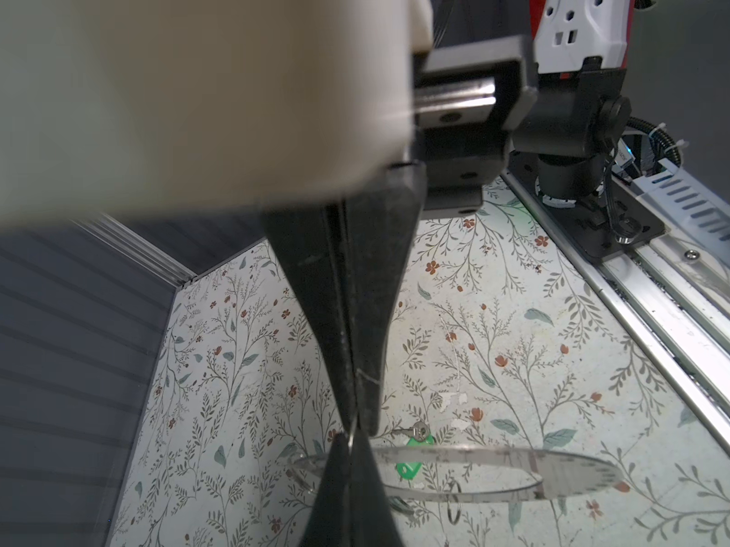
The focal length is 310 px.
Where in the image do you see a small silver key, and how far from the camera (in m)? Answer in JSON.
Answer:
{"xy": [417, 431], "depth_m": 0.323}

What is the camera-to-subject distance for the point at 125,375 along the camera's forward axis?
1.886 feet

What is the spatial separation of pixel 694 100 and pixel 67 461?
964mm

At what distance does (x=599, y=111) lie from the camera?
0.909ft

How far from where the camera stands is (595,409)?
27.4cm

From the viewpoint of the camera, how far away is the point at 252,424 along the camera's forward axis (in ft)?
1.391

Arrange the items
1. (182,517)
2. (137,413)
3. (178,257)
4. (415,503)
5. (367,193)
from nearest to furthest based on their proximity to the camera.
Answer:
(367,193) < (415,503) < (182,517) < (137,413) < (178,257)

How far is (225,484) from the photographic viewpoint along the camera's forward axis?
395 mm

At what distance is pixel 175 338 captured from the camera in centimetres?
61.8

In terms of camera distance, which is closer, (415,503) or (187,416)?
(415,503)

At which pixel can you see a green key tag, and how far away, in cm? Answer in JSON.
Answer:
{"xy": [408, 471], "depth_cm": 31.0}

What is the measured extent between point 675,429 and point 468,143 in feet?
0.969

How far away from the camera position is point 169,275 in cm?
74.4

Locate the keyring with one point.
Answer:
(574, 473)

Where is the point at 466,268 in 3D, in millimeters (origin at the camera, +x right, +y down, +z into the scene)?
(128, -6, 398)

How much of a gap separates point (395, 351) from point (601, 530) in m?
0.219

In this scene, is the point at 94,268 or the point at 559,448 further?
the point at 94,268

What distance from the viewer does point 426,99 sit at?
0.081 meters

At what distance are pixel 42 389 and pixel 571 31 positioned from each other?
789mm

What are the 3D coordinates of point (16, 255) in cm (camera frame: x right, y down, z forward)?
(-58.9, -2.8, 48.5)
